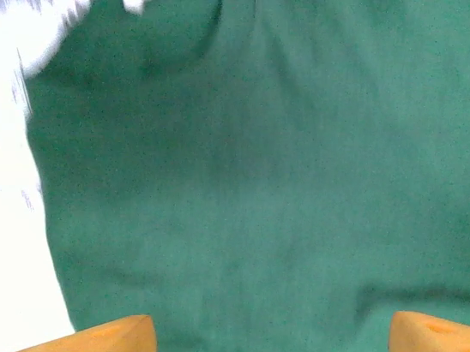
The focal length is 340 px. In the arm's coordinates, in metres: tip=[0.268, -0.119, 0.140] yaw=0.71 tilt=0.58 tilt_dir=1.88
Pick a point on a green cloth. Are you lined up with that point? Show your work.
Green cloth: at (274, 175)
Going straight down, the gripper lands at: (221, 274)
Error right in the picture ≈ 0.037 m
Error up in the picture ≈ 0.066 m
Picture right, in the arm's axes = (cos(yaw), sin(yaw)) = (cos(0.71), sin(0.71)) = (0.758, 0.652)
Picture up, in the arm's axes = (-sin(yaw), cos(yaw)) = (-0.652, 0.758)
Move = error right · picture right + error up · picture up = 0.037 · (0.758, 0.652) + 0.066 · (-0.652, 0.758) = (-0.015, 0.074) m
Target = tip + move = (0.268, -0.119) + (-0.015, 0.074) = (0.253, -0.045) m
Length of the move = √((-0.015)² + 0.074²) = 0.076 m
Lined up (within 0.02 m)? 0.076 ≥ 0.02, so no
